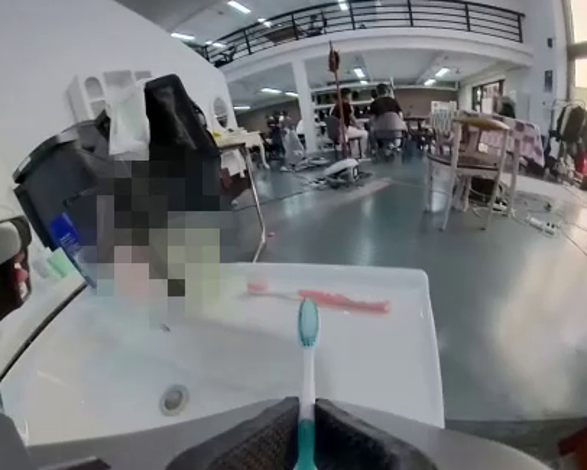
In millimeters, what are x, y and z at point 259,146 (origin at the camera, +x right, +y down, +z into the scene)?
(-702, -1842, 4598)

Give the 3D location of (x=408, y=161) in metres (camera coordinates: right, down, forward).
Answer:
(1.916, -1.343, 3.530)

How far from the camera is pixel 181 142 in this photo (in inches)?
36.49

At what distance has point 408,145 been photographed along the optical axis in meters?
3.592

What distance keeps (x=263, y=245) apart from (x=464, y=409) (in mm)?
1370

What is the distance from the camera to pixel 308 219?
1767 mm

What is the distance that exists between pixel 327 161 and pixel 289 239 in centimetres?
286.3

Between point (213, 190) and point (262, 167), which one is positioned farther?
point (262, 167)

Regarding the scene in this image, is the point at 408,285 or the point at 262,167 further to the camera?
the point at 262,167

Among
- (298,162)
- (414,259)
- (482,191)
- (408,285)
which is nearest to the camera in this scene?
(408,285)

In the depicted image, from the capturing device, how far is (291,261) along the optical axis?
1.243 m

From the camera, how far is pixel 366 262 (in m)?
1.109

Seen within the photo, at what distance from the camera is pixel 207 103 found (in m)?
3.528

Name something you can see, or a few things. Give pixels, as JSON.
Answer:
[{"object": "teal toothbrush", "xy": [308, 355]}]

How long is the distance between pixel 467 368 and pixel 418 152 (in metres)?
4.482

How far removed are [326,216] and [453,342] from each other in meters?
1.314

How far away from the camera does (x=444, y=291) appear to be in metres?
0.820

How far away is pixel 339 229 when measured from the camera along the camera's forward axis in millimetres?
1515
